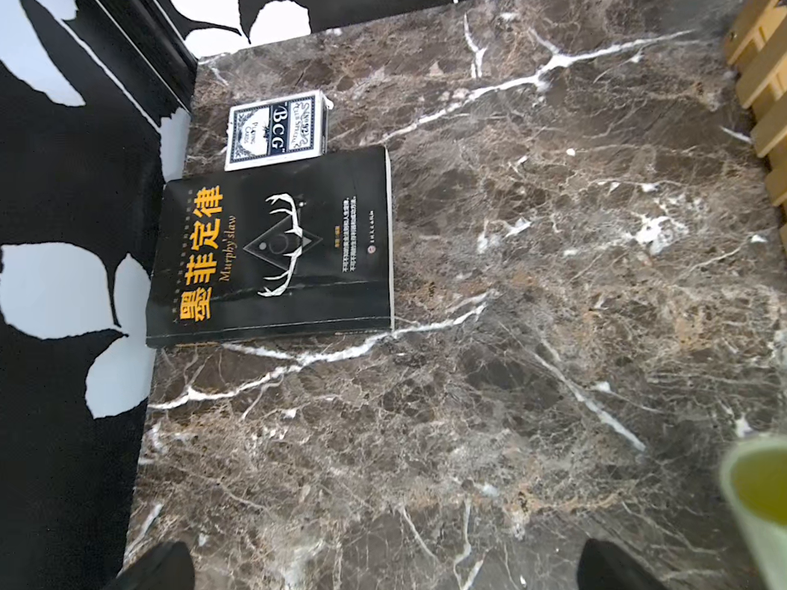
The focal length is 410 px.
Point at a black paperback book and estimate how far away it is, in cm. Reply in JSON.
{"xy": [274, 251], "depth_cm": 33.2}
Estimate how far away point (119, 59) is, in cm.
38.2
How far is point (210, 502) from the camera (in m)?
0.303
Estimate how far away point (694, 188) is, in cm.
29.2
